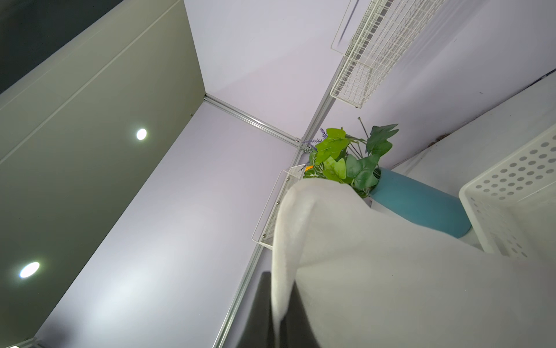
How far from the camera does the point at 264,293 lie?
7.6 centimetres

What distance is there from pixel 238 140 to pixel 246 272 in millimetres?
543

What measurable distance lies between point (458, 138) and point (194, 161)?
950mm

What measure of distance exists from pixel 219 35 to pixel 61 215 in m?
1.85

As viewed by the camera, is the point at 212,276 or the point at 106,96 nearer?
the point at 212,276

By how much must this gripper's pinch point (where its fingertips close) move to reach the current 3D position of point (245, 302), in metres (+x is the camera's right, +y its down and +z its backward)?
(-0.109, 0.405, -0.624)

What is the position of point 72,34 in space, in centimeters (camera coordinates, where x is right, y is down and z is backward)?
(-142.3, -88.7, -136.7)

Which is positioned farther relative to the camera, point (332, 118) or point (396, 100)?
point (332, 118)

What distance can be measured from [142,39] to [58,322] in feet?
6.04

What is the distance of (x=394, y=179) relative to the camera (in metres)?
0.44

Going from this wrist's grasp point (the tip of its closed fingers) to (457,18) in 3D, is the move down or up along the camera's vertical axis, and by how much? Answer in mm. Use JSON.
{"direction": "up", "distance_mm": 337}

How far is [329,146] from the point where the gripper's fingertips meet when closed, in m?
0.31

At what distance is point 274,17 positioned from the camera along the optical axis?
55.1 centimetres

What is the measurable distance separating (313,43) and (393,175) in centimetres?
40.0

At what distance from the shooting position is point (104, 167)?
1.70 metres

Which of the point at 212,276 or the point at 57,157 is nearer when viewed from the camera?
the point at 212,276

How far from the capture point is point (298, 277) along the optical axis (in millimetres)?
117

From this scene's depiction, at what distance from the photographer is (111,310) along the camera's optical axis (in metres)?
0.66

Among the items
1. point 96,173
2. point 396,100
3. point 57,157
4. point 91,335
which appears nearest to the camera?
point 396,100

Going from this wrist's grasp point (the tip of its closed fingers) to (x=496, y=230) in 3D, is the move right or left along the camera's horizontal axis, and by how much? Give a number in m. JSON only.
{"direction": "right", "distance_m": 0.375}

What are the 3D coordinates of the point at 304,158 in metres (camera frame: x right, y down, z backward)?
(0.148, -0.053, -0.967)

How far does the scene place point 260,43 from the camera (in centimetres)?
63.7

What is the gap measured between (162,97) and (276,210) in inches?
73.31

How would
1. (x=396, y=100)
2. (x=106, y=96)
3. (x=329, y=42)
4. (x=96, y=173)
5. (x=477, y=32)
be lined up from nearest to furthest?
1. (x=477, y=32)
2. (x=329, y=42)
3. (x=396, y=100)
4. (x=106, y=96)
5. (x=96, y=173)

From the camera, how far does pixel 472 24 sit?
393 mm

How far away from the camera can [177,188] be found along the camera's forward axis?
830mm

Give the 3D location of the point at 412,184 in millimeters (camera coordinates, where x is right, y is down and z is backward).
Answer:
(312, 31, -442)
